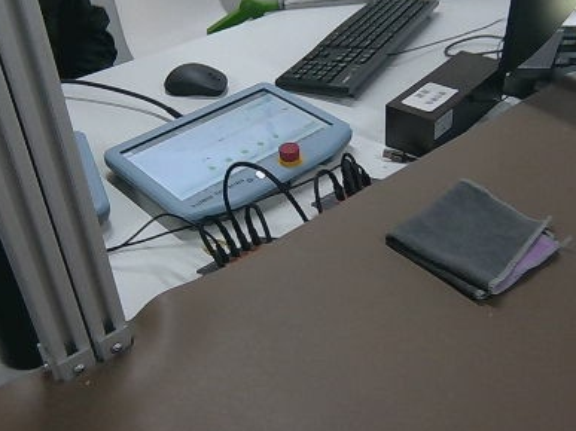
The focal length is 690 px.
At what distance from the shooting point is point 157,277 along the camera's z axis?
773 mm

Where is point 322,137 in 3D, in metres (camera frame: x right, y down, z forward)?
(0.046, -0.104, 0.915)

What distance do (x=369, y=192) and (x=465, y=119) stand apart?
0.266 meters

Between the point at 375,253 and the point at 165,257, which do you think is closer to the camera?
the point at 375,253

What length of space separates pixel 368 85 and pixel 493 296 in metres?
0.531

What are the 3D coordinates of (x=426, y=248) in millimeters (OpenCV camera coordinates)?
(131, 32, 650)

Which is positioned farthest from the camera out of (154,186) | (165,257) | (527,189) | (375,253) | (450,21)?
(450,21)

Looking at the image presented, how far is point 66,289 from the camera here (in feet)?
1.754

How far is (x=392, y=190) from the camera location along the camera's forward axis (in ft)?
2.393

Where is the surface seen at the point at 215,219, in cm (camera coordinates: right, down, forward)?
(-8.4, 0.4, 81.0)

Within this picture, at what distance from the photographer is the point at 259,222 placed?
0.824 metres

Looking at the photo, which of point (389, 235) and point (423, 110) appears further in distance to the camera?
point (423, 110)

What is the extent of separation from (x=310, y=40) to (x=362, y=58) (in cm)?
15.0

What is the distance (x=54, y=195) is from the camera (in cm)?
48.9

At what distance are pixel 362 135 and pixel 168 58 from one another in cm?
41.3

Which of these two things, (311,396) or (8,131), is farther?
(311,396)

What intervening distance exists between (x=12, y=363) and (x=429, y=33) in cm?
83.6

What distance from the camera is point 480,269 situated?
62.0 centimetres

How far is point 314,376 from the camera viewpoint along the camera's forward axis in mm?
568

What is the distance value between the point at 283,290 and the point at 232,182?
0.255m

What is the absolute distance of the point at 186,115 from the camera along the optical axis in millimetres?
990

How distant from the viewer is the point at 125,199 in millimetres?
886

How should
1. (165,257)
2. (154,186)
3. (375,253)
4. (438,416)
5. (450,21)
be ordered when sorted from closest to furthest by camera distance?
(438,416), (375,253), (165,257), (154,186), (450,21)
